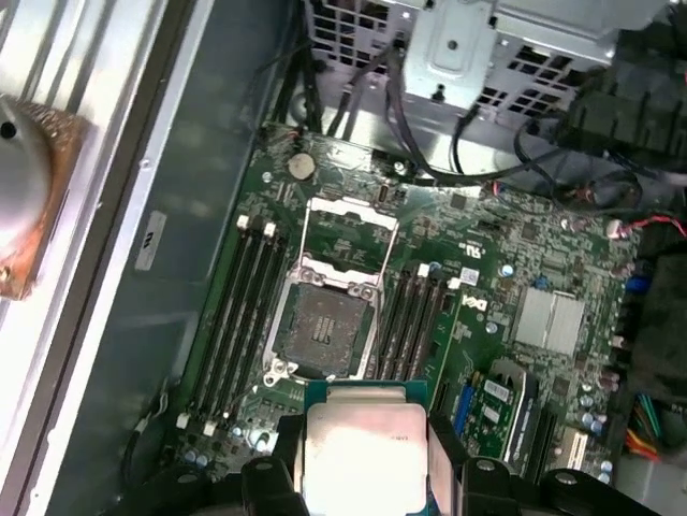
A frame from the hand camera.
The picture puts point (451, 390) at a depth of 12 inches.
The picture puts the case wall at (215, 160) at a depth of 10 inches.
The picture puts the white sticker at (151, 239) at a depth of 8 inches.
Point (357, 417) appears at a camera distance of 6 inches.
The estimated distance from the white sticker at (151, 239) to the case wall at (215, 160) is 3 inches.
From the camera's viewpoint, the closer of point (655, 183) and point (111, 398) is point (111, 398).
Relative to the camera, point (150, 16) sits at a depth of 14 inches.
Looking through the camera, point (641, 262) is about 12 inches away.
